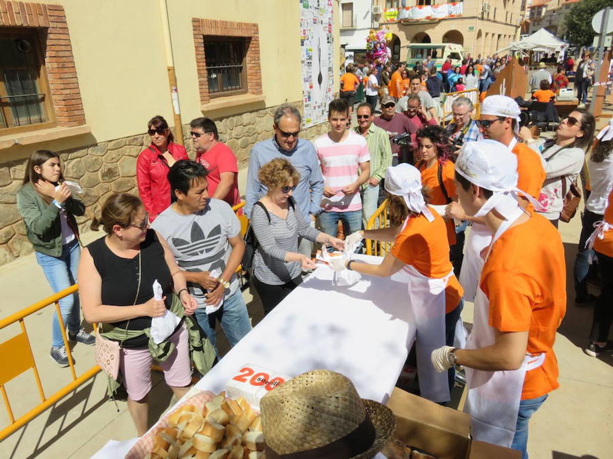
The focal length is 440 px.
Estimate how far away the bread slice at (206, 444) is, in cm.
172.4
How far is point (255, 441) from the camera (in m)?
1.798
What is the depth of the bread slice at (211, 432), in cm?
176.6
